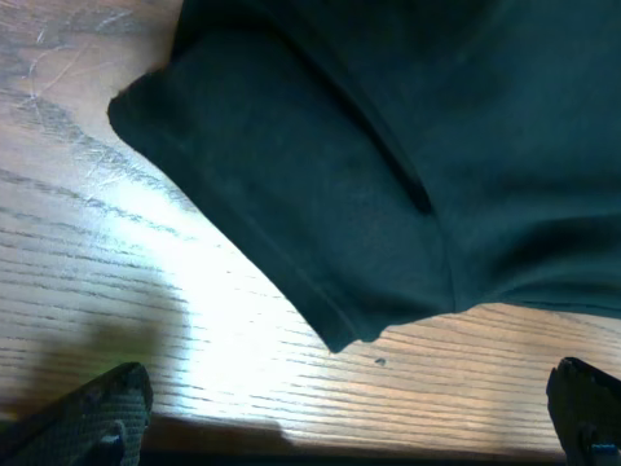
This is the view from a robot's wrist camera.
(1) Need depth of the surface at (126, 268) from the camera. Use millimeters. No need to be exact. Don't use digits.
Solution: one hundred ninety-two millimetres
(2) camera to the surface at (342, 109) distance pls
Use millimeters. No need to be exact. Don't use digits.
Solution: one hundred eighty millimetres
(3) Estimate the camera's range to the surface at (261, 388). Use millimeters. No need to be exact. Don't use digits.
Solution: two hundred twenty-six millimetres
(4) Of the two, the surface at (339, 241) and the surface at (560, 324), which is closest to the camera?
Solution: the surface at (339, 241)
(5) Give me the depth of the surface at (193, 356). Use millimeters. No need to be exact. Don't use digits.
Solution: two hundred twelve millimetres
